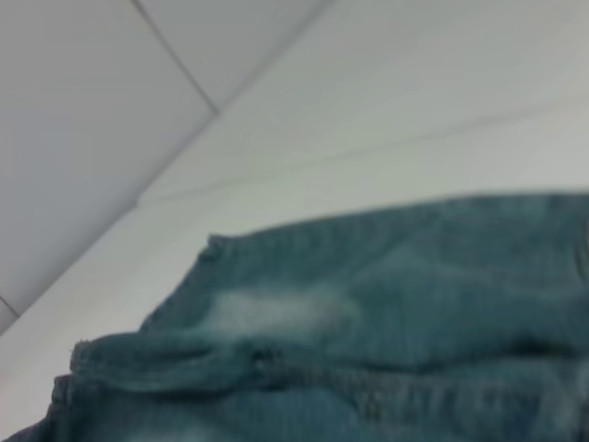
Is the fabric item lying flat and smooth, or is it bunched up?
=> The fabric item is bunched up, with visible folds.
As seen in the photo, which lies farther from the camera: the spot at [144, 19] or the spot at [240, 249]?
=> I'd go with the spot at [144, 19].
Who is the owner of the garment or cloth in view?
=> The photo does not show who owns the fabric item, so this cannot be determined.
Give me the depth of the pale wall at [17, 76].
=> Looks like 0.99 metres.
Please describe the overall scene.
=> A crumpled piece of blue-green fabric resembling denim fills the lower part of the view, with visible folds and a lighter, faded patch. Behind it are plain, pale surfaces crossed by a few thin lines. The image is somewhat blurred and appears tilted.
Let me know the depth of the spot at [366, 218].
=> It's about 0.58 metres away.
